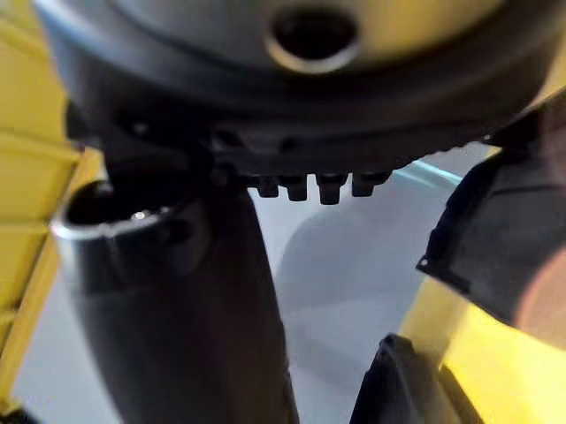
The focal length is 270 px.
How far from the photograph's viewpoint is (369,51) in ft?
0.140

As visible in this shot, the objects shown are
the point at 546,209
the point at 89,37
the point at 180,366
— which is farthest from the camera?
the point at 546,209

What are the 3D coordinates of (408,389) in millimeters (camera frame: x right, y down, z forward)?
(66, 95, 148)

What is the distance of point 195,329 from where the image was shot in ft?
0.201

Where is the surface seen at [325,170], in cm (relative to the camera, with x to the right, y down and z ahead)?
(0.9, -1.2, 6.9)

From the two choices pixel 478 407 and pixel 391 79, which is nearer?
pixel 391 79

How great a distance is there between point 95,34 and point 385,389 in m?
0.196

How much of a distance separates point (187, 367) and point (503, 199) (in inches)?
8.15

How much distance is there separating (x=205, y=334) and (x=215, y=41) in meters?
0.059

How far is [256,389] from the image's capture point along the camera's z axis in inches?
2.97

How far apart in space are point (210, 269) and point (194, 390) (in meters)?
0.030

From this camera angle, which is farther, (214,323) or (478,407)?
(478,407)

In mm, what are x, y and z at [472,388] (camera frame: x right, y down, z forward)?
(109, 101, 157)

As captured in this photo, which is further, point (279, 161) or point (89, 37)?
point (279, 161)

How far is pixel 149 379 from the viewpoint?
0.200 feet

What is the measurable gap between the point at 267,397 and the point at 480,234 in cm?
18.1

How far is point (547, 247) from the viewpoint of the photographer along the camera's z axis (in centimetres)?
14.5

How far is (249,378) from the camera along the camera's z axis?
0.073 m

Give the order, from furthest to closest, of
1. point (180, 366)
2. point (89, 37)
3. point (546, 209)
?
point (546, 209), point (180, 366), point (89, 37)

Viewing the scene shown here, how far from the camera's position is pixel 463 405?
0.478 feet

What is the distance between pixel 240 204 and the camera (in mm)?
68

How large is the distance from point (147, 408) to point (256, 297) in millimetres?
35

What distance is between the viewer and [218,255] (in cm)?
6.3
